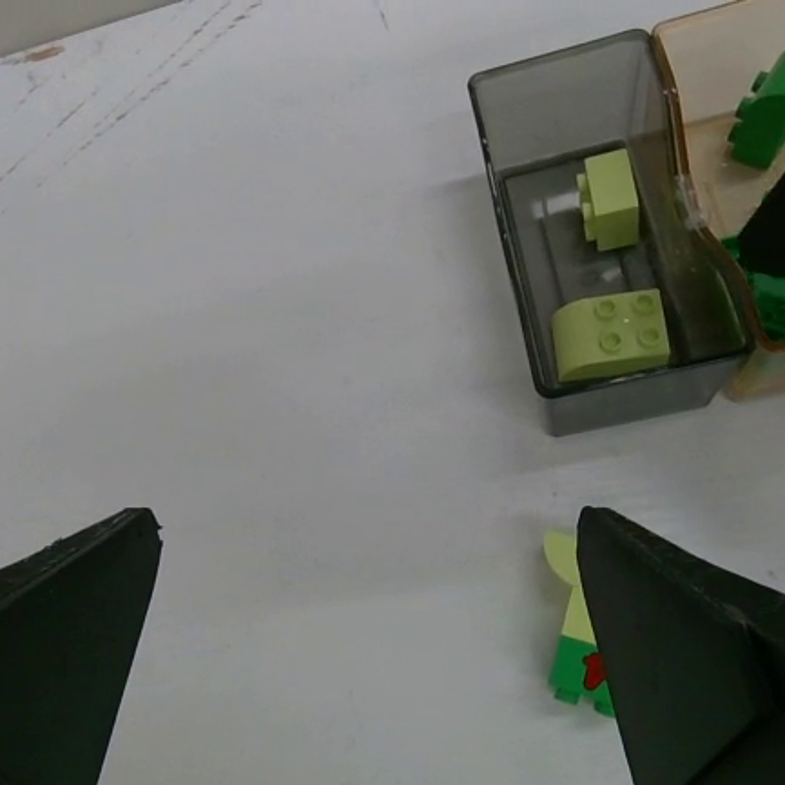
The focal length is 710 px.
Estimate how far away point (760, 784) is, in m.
0.08
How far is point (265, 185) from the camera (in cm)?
40.7
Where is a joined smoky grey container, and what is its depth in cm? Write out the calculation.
Position in the image: (555, 109)
Edge pixels: (556, 54), (657, 415)
Size in pixels = √((657 - 556)² + (415 - 54)²) = 375 px
True size ≈ 16.6 cm
Depth = focal length · true size / size in pixels = 710 · 16.6 / 375 = 31.4 cm
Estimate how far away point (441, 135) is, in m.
0.39
